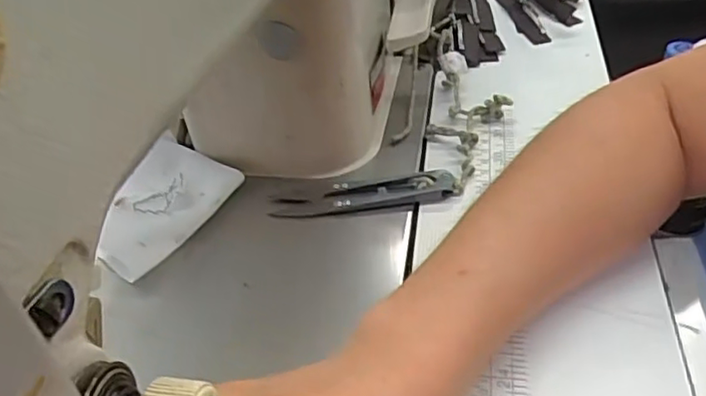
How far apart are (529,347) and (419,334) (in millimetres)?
72

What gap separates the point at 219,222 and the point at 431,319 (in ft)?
0.512

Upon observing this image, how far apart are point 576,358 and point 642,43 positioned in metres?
1.296

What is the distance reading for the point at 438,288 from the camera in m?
0.252

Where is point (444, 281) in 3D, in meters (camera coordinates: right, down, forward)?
(0.037, 0.034, 0.254)

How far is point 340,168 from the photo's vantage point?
1.249 feet

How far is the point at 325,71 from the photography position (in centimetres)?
33.7

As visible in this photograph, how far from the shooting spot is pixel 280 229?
352mm

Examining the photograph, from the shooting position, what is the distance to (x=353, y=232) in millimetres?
351

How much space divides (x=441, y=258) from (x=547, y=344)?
65 mm

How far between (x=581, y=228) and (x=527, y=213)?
26 mm

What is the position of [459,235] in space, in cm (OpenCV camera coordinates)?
(4.6, 1.6, 27.6)

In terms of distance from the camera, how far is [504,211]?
278 millimetres

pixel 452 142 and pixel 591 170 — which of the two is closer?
pixel 591 170

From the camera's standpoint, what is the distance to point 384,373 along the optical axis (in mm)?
226

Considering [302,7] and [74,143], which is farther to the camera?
[74,143]

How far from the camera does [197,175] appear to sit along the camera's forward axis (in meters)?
0.371

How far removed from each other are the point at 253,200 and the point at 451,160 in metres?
0.121

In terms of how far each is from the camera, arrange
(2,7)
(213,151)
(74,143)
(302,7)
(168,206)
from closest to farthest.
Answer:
(302,7) → (168,206) → (213,151) → (2,7) → (74,143)

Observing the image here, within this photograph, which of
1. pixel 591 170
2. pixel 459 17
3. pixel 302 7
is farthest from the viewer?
pixel 459 17

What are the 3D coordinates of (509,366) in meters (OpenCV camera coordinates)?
(0.068, 0.073, 0.274)

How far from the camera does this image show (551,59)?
1.545 feet

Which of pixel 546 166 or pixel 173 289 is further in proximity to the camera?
pixel 173 289
